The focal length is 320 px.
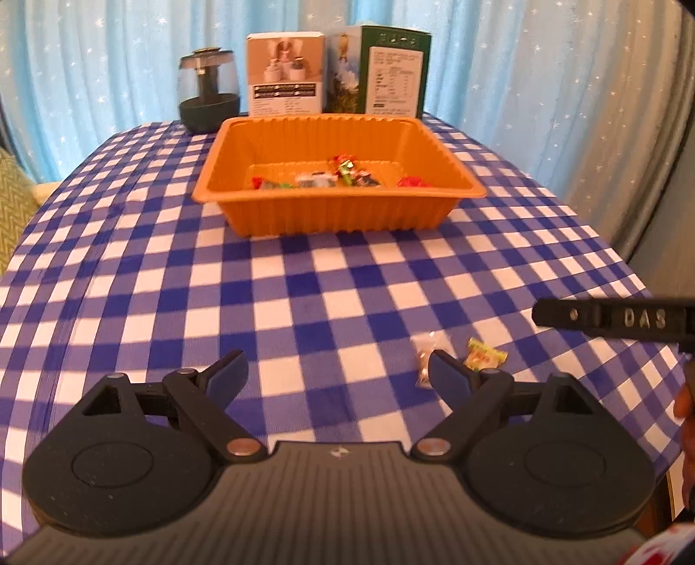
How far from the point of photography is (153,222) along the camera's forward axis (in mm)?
328

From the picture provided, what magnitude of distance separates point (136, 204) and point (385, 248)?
0.316m

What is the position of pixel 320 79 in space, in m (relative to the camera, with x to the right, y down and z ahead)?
(-0.032, -0.348, 0.504)

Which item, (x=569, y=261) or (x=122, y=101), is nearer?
(x=569, y=261)

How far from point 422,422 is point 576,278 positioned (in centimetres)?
26.2

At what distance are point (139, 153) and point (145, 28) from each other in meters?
0.526

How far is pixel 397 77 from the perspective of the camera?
458mm

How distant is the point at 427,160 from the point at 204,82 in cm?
44.5

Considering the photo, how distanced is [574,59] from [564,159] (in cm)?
36.8

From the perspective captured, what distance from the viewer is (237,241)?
0.311 metres

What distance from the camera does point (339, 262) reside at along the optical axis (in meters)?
0.297

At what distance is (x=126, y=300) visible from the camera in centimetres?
24.4

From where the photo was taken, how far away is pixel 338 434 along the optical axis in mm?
182

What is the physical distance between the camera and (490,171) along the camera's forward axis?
1.561 feet

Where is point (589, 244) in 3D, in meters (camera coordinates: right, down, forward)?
(0.353, -0.044, 0.355)

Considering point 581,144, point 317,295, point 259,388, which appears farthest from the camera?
point 581,144

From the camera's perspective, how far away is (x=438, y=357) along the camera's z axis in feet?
0.399

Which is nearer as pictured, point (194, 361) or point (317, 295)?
point (194, 361)

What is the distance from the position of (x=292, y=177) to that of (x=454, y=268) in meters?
0.235

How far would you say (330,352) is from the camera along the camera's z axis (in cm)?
22.6

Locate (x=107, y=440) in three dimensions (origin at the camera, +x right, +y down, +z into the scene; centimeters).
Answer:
(-5.1, 3.6, 5.1)

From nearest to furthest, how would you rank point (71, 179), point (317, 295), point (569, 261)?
point (317, 295), point (569, 261), point (71, 179)

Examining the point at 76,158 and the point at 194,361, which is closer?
the point at 194,361
